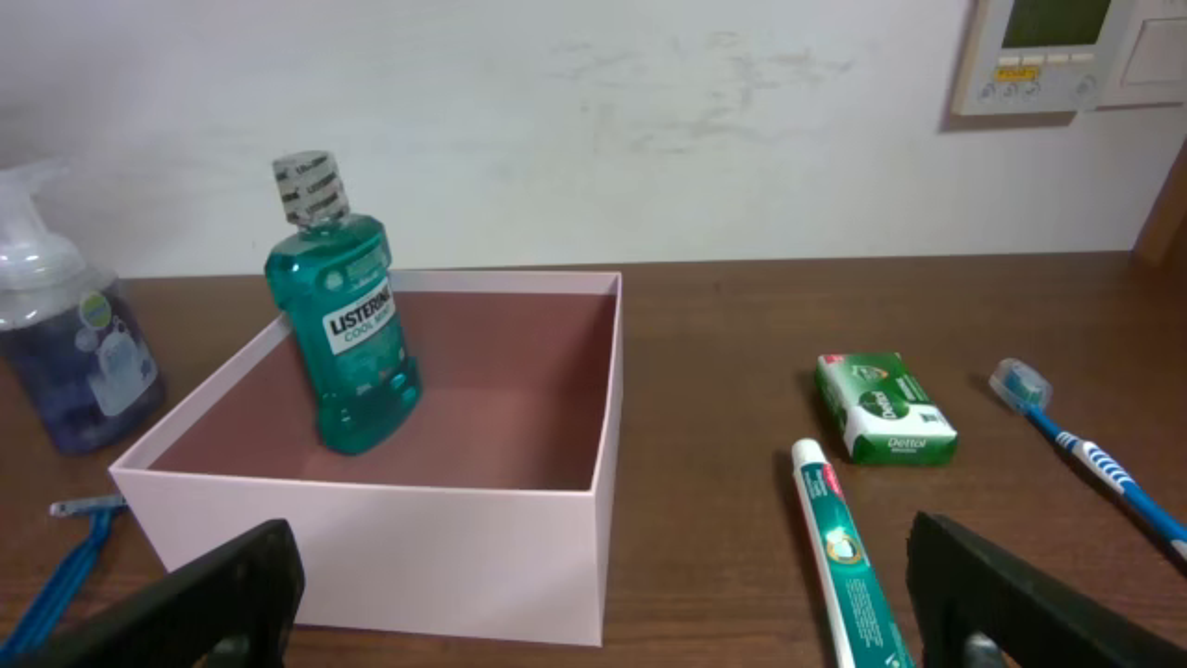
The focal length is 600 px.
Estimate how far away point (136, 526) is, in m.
0.33
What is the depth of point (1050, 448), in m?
0.36
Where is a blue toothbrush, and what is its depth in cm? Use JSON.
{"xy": [1021, 386], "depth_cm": 38.9}
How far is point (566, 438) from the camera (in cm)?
38.3
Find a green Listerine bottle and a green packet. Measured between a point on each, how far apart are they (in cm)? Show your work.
Green Listerine bottle: pixel (327, 262), depth ≈ 31.5 cm
Green packet: pixel (896, 429), depth ≈ 34.0 cm
Difference across the image ≈ 32.5 cm
Depth difference = 34.0 - 31.5 = 2.5 cm
Straight-line distance = √(difference across the image² + depth difference²) = √(32.5² + 2.5²) = 32.6 cm
